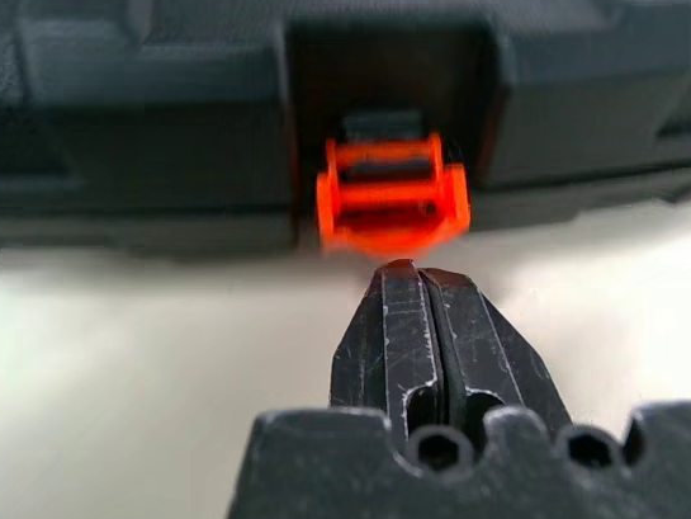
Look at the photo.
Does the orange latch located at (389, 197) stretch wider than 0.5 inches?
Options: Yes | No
Yes
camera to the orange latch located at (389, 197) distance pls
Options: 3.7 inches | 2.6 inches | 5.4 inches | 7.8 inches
3.7 inches
